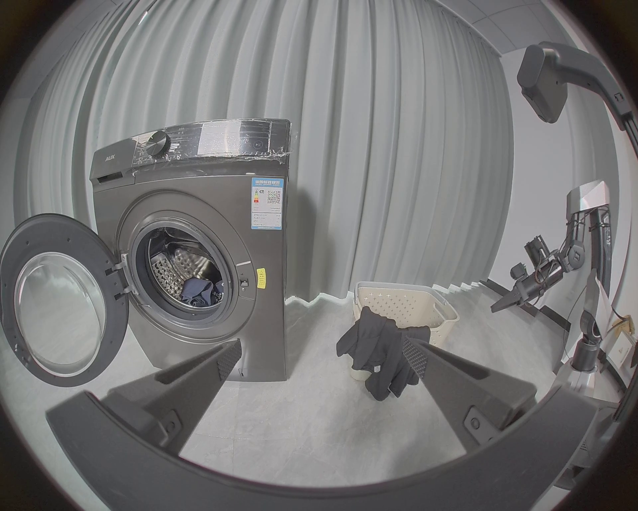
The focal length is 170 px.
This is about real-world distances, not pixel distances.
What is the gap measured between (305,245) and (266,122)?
729mm

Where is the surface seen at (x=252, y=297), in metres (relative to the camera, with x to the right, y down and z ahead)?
(-0.176, 0.112, 0.430)

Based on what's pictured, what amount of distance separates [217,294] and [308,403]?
538 mm

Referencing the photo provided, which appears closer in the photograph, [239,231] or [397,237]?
[239,231]

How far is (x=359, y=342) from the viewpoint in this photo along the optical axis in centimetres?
47.7

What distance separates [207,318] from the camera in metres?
0.431

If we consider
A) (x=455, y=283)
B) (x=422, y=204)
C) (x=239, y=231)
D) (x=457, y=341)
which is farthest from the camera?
(x=455, y=283)

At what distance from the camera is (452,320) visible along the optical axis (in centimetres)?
47.7

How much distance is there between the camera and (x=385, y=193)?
953 millimetres

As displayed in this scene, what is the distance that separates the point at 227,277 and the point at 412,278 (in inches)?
50.96

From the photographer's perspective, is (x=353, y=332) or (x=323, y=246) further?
(x=323, y=246)

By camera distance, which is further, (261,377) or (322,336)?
(322,336)

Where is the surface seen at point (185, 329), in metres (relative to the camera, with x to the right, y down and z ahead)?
(-0.421, 0.237, 0.435)

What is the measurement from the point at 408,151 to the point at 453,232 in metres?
0.764

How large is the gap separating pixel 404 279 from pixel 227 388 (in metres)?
1.316

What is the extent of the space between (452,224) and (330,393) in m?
1.411

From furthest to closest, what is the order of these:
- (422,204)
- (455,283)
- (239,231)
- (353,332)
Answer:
(455,283) → (422,204) → (353,332) → (239,231)

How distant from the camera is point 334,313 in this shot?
104.5 cm

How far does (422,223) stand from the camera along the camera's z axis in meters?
1.108

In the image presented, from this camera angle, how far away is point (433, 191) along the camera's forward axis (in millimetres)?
1011

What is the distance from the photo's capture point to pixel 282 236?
15.07 inches

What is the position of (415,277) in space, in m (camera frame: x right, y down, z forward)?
(0.758, 0.181, 1.245)

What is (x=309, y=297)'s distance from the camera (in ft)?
3.621
